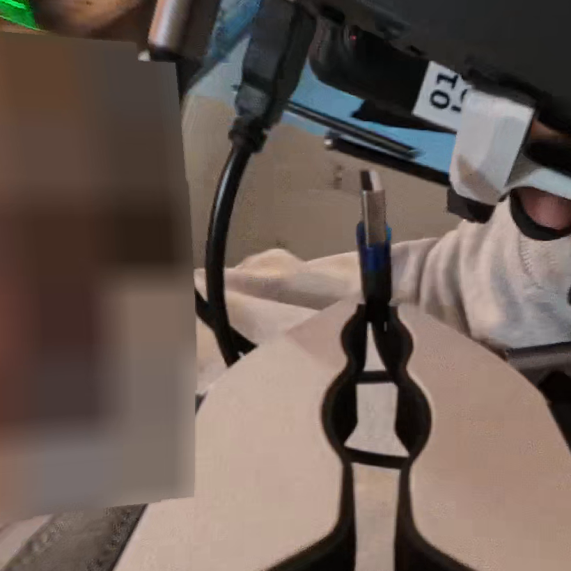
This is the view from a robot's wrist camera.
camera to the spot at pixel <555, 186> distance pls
It's about 5.4 in away.
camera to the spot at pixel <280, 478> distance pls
It's about 3.1 in away.
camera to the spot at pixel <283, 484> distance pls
It's about 3.1 in away.
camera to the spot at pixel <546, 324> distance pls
It's about 11.7 in away.
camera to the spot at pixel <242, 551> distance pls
It's about 2.7 in away.
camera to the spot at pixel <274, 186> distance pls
It's about 176.2 in away.
